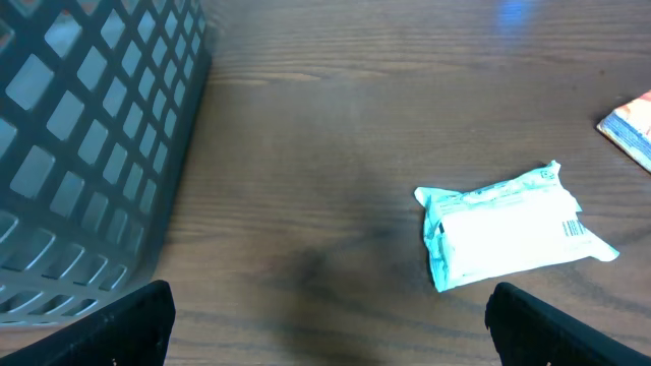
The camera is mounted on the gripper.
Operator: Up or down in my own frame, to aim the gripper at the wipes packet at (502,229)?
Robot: Down
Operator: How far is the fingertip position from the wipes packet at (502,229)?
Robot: Approx. 192 mm
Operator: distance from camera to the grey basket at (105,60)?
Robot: Approx. 199 mm
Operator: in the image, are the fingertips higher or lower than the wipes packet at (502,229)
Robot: Lower
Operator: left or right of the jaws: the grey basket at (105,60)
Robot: Left
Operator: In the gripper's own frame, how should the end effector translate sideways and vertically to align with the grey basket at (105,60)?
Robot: Left: 135 mm / up: 52 mm
